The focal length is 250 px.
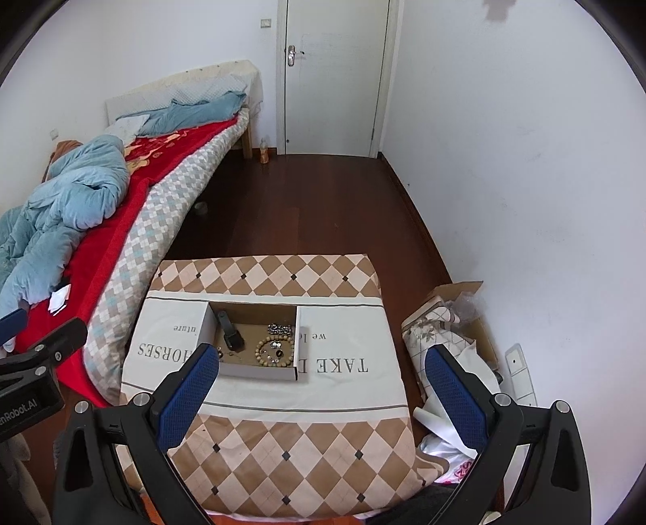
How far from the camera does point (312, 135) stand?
1993 millimetres

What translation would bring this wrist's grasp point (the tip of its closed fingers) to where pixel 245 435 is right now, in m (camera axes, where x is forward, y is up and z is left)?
(0.217, -0.238, 0.130)

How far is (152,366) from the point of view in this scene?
0.403 metres

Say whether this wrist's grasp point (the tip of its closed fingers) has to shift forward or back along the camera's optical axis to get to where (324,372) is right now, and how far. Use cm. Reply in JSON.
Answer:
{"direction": "forward", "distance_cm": 30.9}

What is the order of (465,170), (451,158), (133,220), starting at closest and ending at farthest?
(133,220) → (465,170) → (451,158)

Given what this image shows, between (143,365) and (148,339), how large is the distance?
0.065 metres

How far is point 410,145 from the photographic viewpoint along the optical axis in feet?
4.818

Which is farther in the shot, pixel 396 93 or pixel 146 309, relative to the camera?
pixel 396 93

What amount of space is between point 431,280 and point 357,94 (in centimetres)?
165.2

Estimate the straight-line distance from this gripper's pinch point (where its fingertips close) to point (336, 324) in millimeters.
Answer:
384

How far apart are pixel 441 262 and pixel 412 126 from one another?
971 mm

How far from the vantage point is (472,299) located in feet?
2.661

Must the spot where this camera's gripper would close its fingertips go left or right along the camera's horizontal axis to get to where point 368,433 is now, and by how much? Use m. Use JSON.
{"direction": "right", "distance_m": 0.080}

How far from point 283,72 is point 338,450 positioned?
2.287m

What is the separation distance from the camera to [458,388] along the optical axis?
0.078m

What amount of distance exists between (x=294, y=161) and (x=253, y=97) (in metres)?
0.700

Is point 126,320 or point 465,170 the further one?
point 465,170

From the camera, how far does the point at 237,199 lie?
5.213 ft

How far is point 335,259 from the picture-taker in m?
0.627

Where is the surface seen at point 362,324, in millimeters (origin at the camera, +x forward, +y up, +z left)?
(510, -105, -86)

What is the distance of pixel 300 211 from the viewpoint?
1521 mm

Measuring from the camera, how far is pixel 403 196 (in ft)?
5.476

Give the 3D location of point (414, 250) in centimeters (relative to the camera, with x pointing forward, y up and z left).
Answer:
(135.4, 13.5, -53.1)

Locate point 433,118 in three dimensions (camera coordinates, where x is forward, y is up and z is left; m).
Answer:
(1.110, 0.889, -0.637)

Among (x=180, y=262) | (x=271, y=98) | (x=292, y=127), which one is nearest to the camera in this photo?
(x=180, y=262)

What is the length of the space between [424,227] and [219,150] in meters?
1.261

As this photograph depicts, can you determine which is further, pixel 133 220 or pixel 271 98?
pixel 271 98
